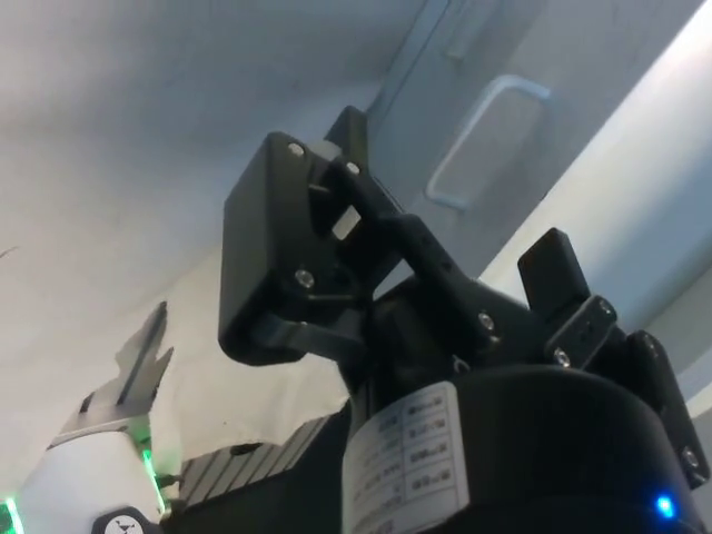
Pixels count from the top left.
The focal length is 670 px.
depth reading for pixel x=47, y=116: 42.9 centimeters
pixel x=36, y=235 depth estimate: 49.4 centimeters
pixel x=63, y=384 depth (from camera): 63.4 centimeters
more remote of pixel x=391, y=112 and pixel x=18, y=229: pixel x=391, y=112
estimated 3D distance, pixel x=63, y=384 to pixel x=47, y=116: 29.7 centimeters
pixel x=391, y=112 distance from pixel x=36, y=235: 29.2 centimeters
